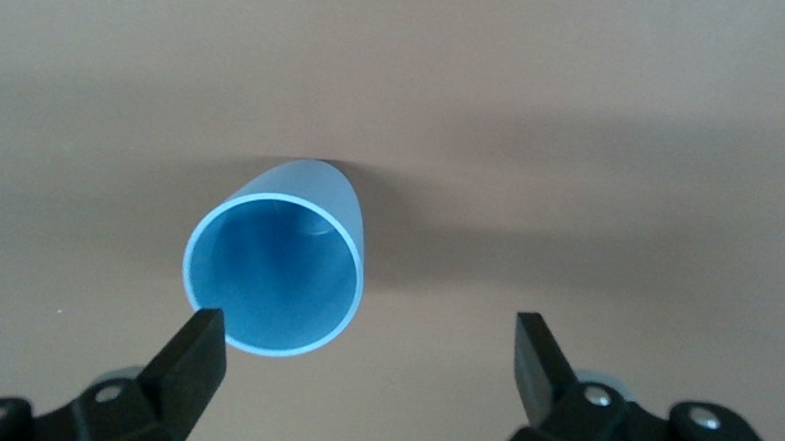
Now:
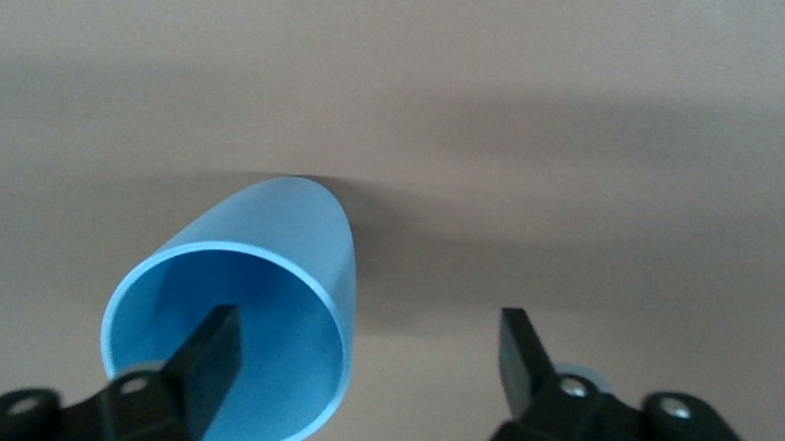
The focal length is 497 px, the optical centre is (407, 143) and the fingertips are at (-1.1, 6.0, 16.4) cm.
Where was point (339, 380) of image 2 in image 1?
[351, 305]
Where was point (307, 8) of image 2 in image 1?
[326, 27]
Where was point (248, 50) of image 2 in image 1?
[278, 59]
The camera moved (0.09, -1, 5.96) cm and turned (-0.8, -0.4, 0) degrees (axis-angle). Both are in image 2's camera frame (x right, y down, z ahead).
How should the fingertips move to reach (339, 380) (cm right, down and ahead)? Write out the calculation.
Match in image 1: (351, 305)
Lens distortion: small
Corrected for the turn = (351, 305) rotated by (0.8, 0.4, 0) degrees = (355, 297)
Disparity in y = 297 − 380 = -83 px
Pixels from centre = 297 − 143 = 154 px
Depth = (focal length × move down − pixels from centre × move ahead) / disparity = (497 × (-1) − 154 × 5.96) / (-83) = (-497 − 917.84) / (-83) = -1414.84 / (-83) = 17.0 cm
Right of the camera = (x − centre x) × depth / focal length = (339 − 407) × 17.0 / 497 = -2.3 cm
Down from the camera = (y − centre y) × depth / focal length = (380 − 143) × 17.0 / 497 = 8.1 cm
Offset = (right, down, depth) − fingertips = (-2.3, 8.1, 17.0) − (-1.1, 6.0, 16.4) = (-1.2, 2.1, 0.6) cm
Between the fingers? no
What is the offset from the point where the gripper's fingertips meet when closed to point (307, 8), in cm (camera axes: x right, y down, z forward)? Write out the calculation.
Match in image 1: (326, 27)
Lens distortion: small
Corrected for the turn = (326, 27) rotated by (0.8, 0.4, 0) degrees = (329, 20)
Disparity in x = 329 − 307 = 22 px
Pixels from centre = 329 − 407 = -78 px
Depth = (focal length × move right − pixels from centre × move ahead) / disparity = (497 × 0.09 − (-78) × 5.96) / 22 = (44.73 − (-464.88)) / 22 = 509.61 / 22 = 23.2 cm
Right of the camera = (x − centre x) × depth / focal length = (307 − 407) × 23.2 / 497 = -4.7 cm
Down from the camera = (y − centre y) × depth / focal length = (8 − 143) × 23.2 / 497 = -6.3 cm
Offset = (right, down, depth) − fingertips = (-4.7, -6.3, 23.2) − (-1.1, 6.0, 16.4) = (-3.6, -12.3, 6.8) cm
Between the fingers? no
